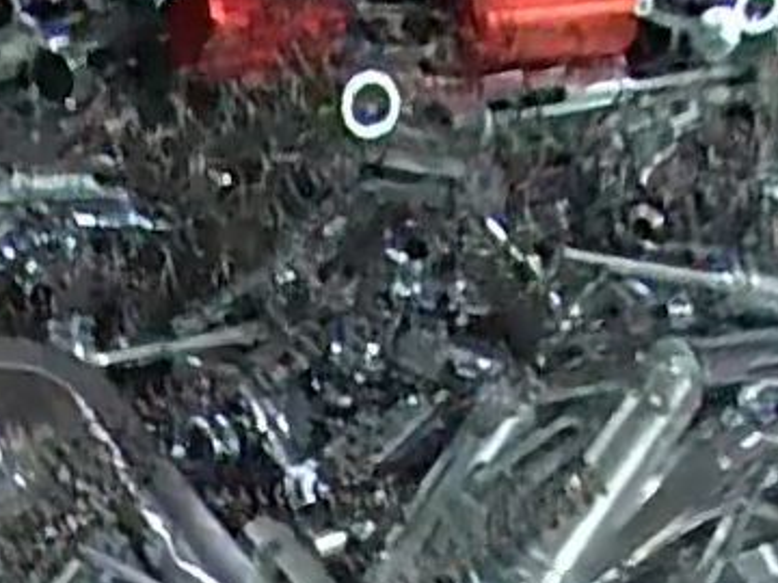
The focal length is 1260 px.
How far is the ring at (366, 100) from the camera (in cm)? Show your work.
Endpoints: (370, 68), (370, 142)
Real size ≈ 2.2 cm
Apparent size = 142 - 68 = 74 px
Distance = focal length × real size / apparent size = 1260 × 2.2 / 74 = 37.5 cm
